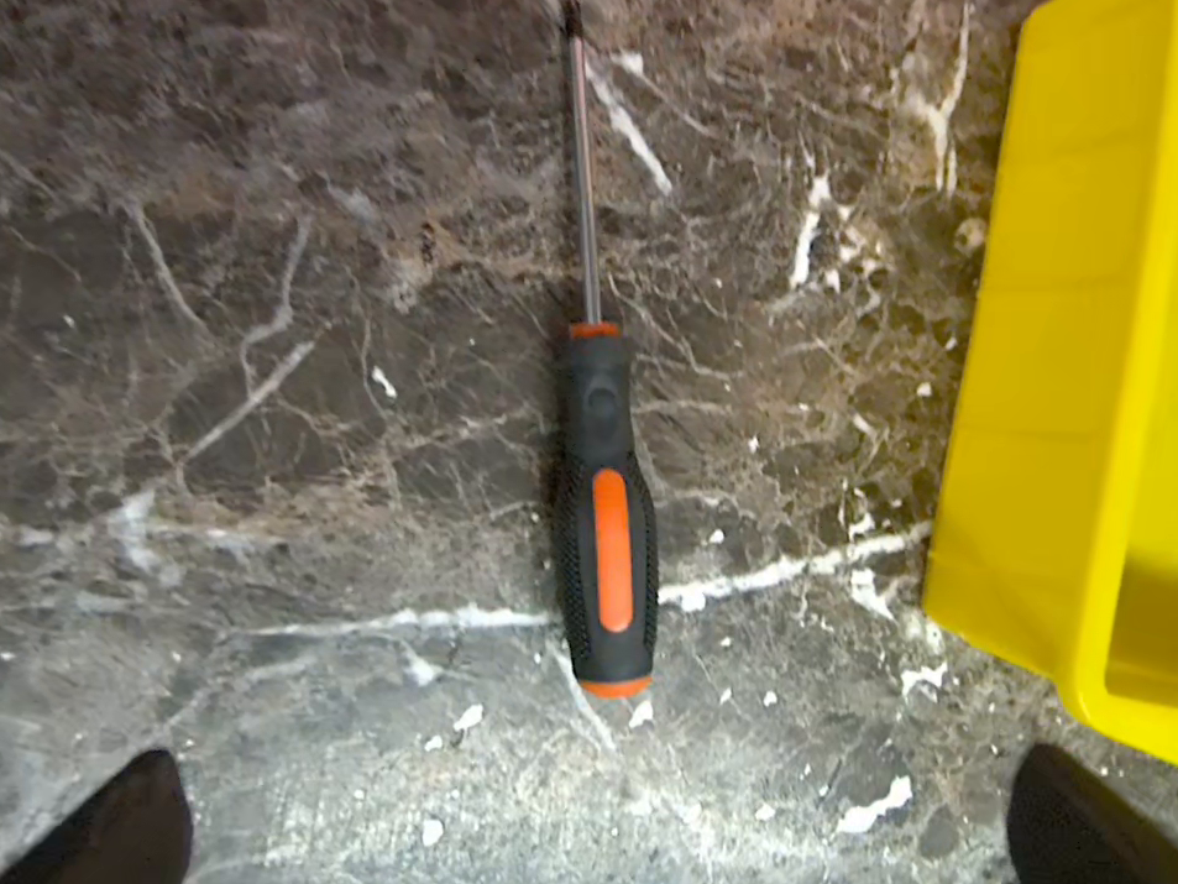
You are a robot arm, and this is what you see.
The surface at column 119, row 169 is 0.0 centimetres above the table.
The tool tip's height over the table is 15.9 centimetres.
